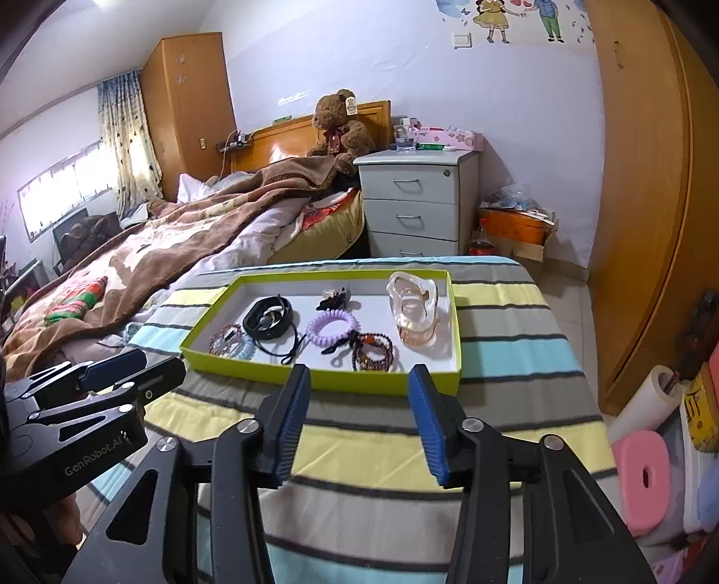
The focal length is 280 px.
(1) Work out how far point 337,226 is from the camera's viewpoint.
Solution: About 1.053 meters.
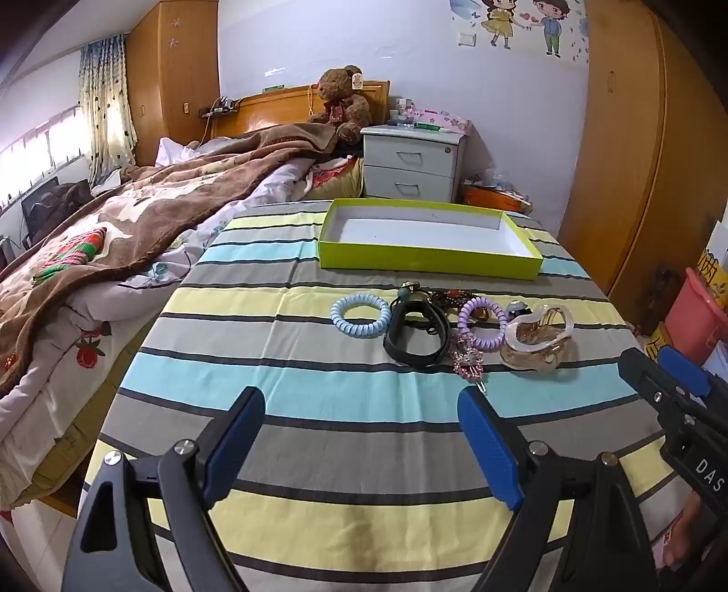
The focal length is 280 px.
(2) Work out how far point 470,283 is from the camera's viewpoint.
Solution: About 0.305 meters.
